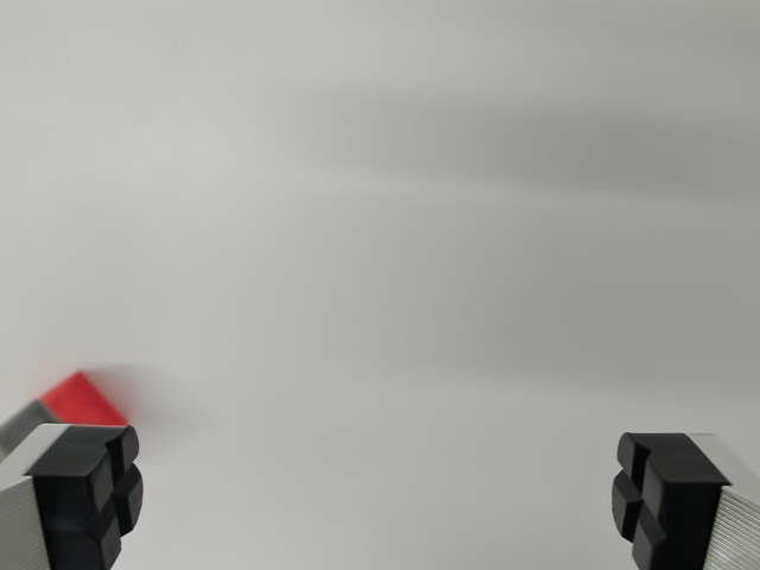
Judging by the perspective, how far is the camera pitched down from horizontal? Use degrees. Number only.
75
